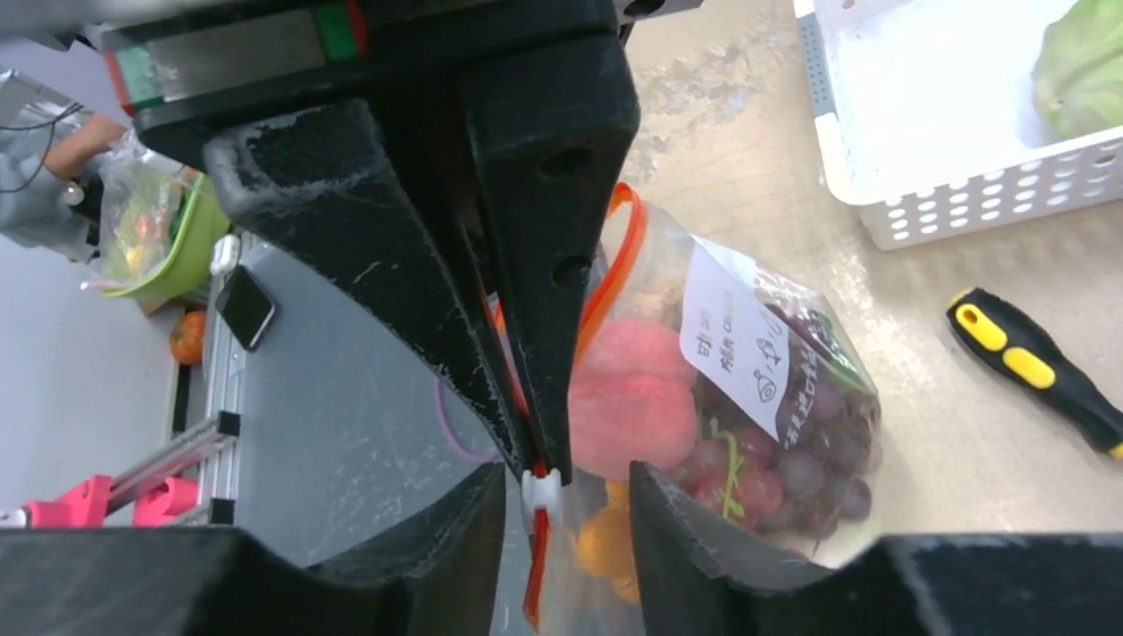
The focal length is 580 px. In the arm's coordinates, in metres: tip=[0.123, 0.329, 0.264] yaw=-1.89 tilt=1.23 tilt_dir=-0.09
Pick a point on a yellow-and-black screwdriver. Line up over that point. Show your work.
Yellow-and-black screwdriver: at (996, 330)
Going straight down, the gripper lands at: (562, 466)
Error right in the picture: about 0.125 m
Error up in the picture: about 0.091 m
Picture right, in the arm's axes = (cos(yaw), sin(yaw)) = (cos(-1.89), sin(-1.89)) = (-0.314, -0.949)
Picture up, in the arm's axes = (-sin(yaw), cos(yaw)) = (0.949, -0.314)
Move = error right * picture right + error up * picture up = 0.125 * (-0.314, -0.949) + 0.091 * (0.949, -0.314) = (0.047, -0.147) m
New position = tip + move = (0.123, 0.329) + (0.047, -0.147) = (0.170, 0.182) m
Distance to move = sqrt(0.047^2 + (-0.147)^2) = 0.154 m
Lined up before moving (within 0.02 m)? 0.154 >= 0.02, so no
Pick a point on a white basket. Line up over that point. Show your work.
White basket: at (942, 89)
Going straight down, the gripper lands at: (562, 466)
Error right in the picture: about 0.144 m
Error up in the picture: about 0.271 m
Picture right, in the arm's axes = (cos(yaw), sin(yaw)) = (cos(-1.89), sin(-1.89)) = (-0.314, -0.949)
Picture up, in the arm's axes = (-sin(yaw), cos(yaw)) = (0.949, -0.314)
Move = error right * picture right + error up * picture up = 0.144 * (-0.314, -0.949) + 0.271 * (0.949, -0.314) = (0.212, -0.222) m
New position = tip + move = (0.123, 0.329) + (0.212, -0.222) = (0.335, 0.107) m
Distance to move = sqrt(0.212^2 + (-0.222)^2) = 0.307 m
Lined up before moving (within 0.02 m)? 0.307 >= 0.02, so no
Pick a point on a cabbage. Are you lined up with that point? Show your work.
Cabbage: at (1078, 72)
Going straight down, the gripper lands at: (562, 466)
Error right in the picture: about 0.185 m
Error up in the picture: about 0.197 m
Picture right, in the arm's axes = (cos(yaw), sin(yaw)) = (cos(-1.89), sin(-1.89)) = (-0.314, -0.949)
Picture up, in the arm's axes = (-sin(yaw), cos(yaw)) = (0.949, -0.314)
Move = error right * picture right + error up * picture up = 0.185 * (-0.314, -0.949) + 0.197 * (0.949, -0.314) = (0.129, -0.237) m
New position = tip + move = (0.123, 0.329) + (0.129, -0.237) = (0.252, 0.092) m
Distance to move = sqrt(0.129^2 + (-0.237)^2) = 0.270 m
Lined up (within 0.02 m)? 0.270 >= 0.02, so no
